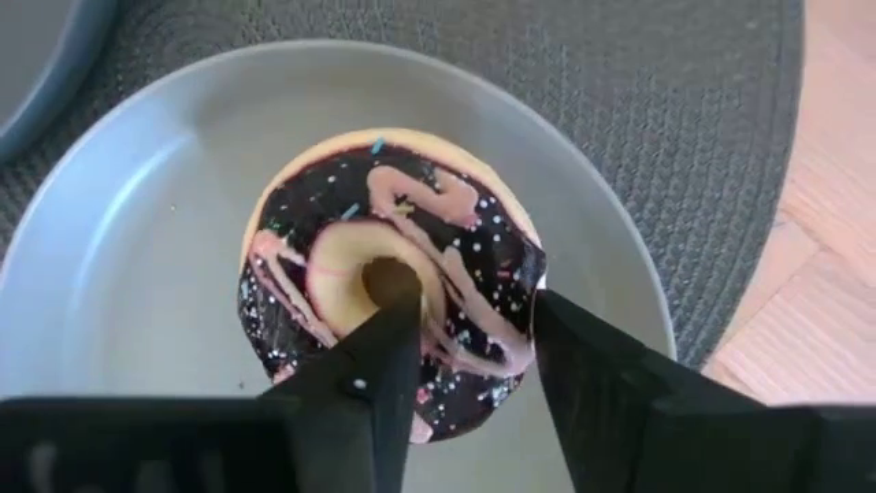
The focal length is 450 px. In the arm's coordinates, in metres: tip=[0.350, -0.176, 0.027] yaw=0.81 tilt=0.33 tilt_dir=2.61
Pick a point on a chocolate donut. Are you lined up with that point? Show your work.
Chocolate donut: pixel (390, 280)
Where the gripper would land: (480, 323)
Gap right in the image ≈ -0.022 m
Gap up in the image ≈ 0.010 m
Image right, in the arm's axes = (cos(yaw), sin(yaw)) = (cos(0.81), sin(0.81)) = (0.689, 0.724)
Image up, in the arm's axes = (-sin(yaw), cos(yaw)) = (-0.724, 0.689)
Move = gap right * image right + gap up * image up = -0.022 * (0.689, 0.724) + 0.010 * (-0.724, 0.689) = (-0.022, -0.009) m
Goal = tip + move = (0.350, -0.176) + (-0.022, -0.009) = (0.328, -0.185) m
Distance to move = sqrt((-0.022)^2 + (-0.009)^2) = 0.024 m
Lined up (within 0.02 m)? 0.024 >= 0.02, so no
